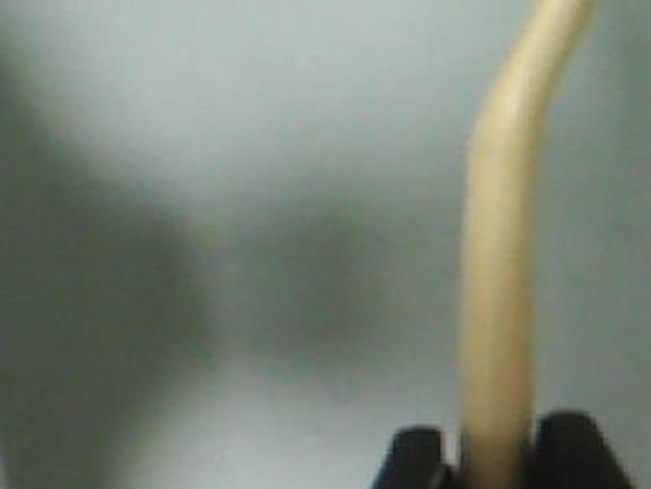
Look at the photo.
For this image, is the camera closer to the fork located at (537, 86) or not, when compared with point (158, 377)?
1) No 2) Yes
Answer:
2
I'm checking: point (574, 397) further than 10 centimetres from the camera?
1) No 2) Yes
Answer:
2
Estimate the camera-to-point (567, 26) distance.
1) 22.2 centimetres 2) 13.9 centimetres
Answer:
2
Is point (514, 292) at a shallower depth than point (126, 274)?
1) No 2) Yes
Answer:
2
